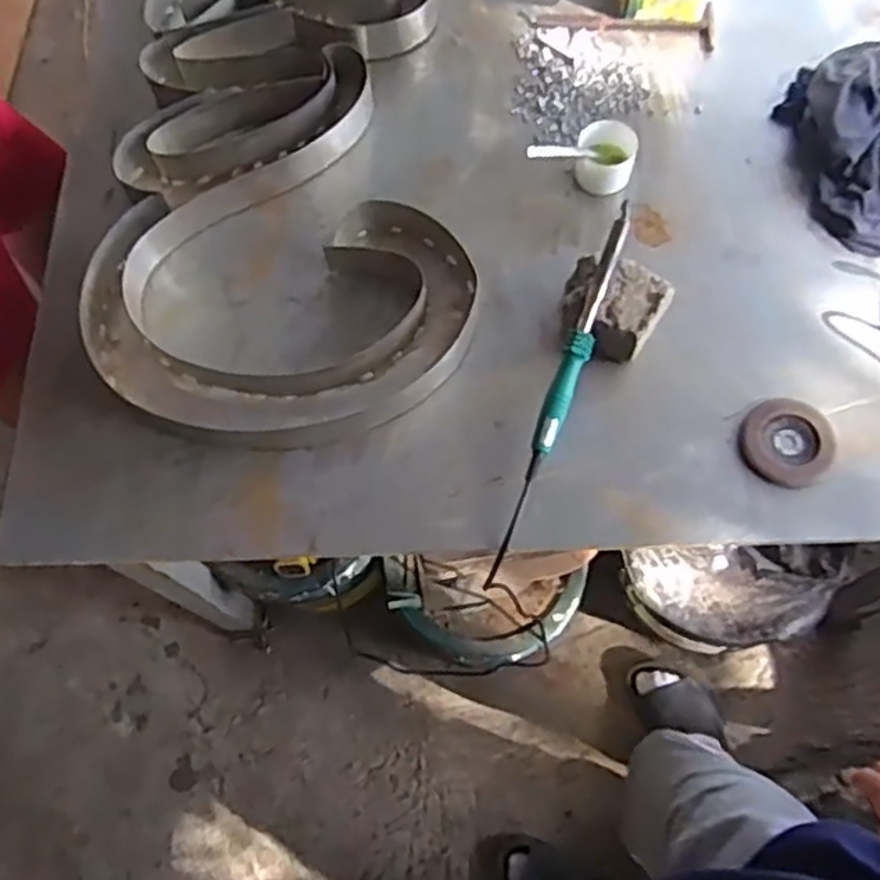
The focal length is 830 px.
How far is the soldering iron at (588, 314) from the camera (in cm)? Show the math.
Opposite edges: (628, 220), (539, 453)
Real span parallel to the image plane ≈ 25.0 cm
Span in pixels = √((628 − 539)² + (453 − 220)²) = 249 px
Depth = focal length × real span / span in pixels = 830 × 25.0 / 249 = 83.3 cm
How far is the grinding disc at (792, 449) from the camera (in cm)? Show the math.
Opposite edges: (737, 443), (835, 443)
Real span parallel to the image plane ≈ 9.9 cm
Span in pixels = 835 − 737 = 98 px
Depth = focal length × real span / span in pixels = 830 × 9.9 / 98 = 83.8 cm
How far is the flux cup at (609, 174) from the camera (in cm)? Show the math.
Opposite edges: (605, 119), (605, 196)
Real span parallel to the image plane ≈ 8.7 cm
Span in pixels = 196 − 119 = 77 px
Depth = focal length × real span / span in pixels = 830 × 8.7 / 77 = 93.8 cm
